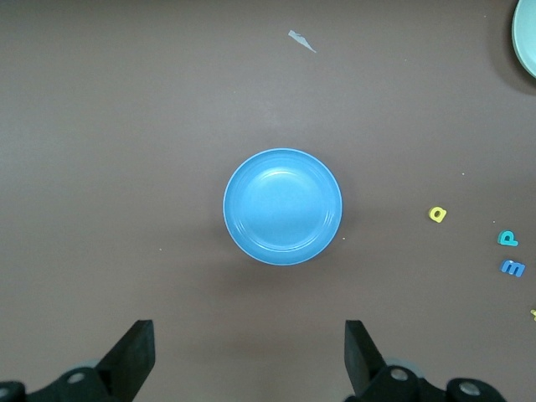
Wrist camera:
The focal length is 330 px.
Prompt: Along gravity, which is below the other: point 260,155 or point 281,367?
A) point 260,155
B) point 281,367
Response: B

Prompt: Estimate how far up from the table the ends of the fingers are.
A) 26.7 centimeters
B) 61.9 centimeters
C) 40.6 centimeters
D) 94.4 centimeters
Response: C

